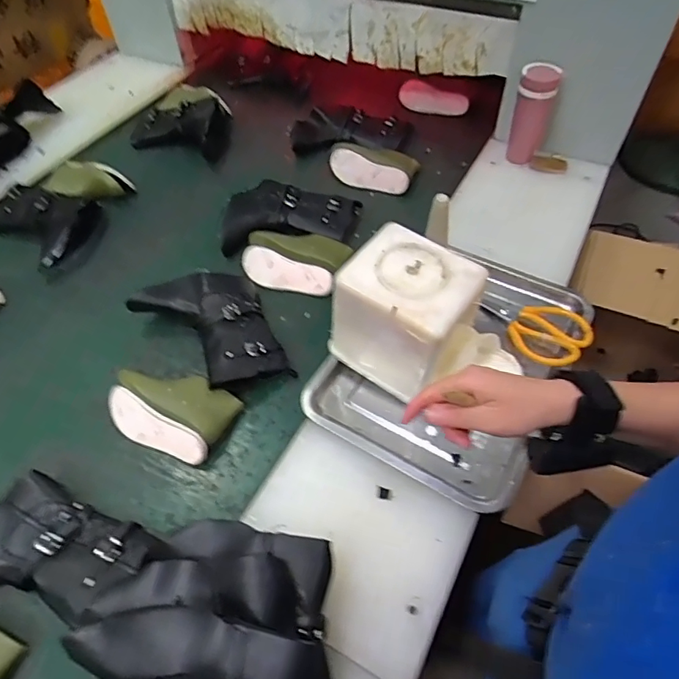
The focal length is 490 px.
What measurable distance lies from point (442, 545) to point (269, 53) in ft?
4.006

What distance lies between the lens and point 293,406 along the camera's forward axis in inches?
28.53

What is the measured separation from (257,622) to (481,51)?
1.104m

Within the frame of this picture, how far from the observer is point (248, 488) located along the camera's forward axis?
658 mm

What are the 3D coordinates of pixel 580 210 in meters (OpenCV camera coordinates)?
(0.489, -0.263, 0.996)

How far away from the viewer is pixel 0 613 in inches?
22.62

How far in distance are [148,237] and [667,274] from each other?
1083 mm

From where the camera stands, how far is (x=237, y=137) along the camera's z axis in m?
1.182

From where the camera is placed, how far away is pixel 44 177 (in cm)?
105.8

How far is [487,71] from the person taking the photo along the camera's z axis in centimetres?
103.6

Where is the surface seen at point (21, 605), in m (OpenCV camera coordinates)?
(-0.376, 0.314, 0.579)

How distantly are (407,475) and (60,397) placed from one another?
609mm

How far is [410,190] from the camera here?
106.2 centimetres

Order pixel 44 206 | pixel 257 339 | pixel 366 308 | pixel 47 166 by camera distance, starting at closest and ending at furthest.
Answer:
1. pixel 366 308
2. pixel 257 339
3. pixel 44 206
4. pixel 47 166

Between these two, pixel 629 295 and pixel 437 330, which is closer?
pixel 437 330

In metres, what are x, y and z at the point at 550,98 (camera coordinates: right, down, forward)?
(0.393, -0.451, 0.916)

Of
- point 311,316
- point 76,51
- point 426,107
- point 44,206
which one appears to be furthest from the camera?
point 76,51

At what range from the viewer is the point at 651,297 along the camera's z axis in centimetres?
99.3

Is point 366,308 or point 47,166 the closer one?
point 366,308

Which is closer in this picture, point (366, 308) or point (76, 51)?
point (366, 308)

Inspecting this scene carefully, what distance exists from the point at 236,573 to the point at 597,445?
1.129 ft

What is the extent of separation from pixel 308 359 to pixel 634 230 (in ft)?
6.305

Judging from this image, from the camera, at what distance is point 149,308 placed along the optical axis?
80.6cm
